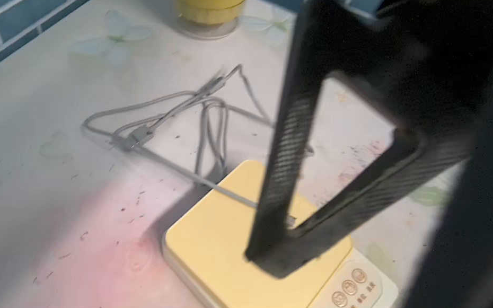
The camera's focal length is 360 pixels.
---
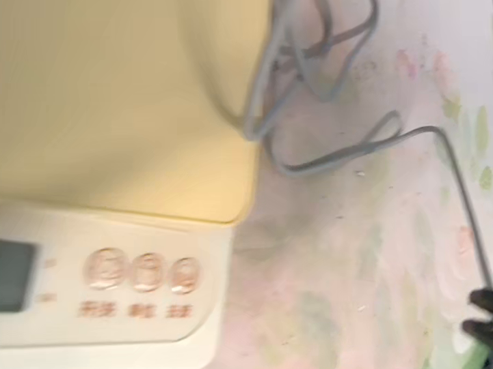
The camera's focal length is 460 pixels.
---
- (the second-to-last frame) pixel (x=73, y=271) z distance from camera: 29.0 centimeters.
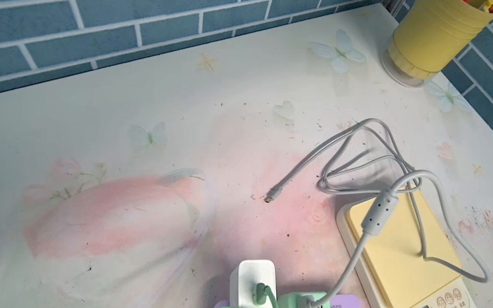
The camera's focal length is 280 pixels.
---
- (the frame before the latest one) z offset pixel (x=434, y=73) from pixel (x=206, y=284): 16.5 centimeters.
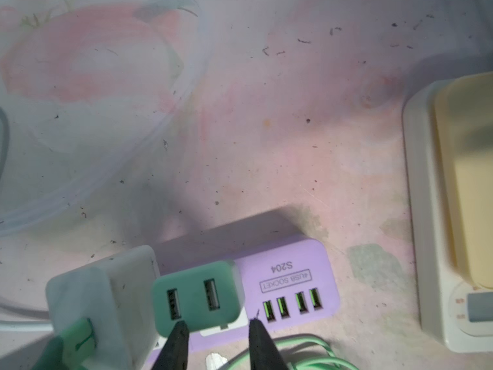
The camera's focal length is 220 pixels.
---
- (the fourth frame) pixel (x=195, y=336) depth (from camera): 14.5 centimeters.
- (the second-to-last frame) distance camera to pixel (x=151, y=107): 39.0 centimeters.
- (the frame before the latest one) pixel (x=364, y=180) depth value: 39.8 centimeters.
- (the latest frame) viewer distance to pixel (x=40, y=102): 17.1 centimeters.
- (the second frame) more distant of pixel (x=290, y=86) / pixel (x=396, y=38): Pixel (x=396, y=38).
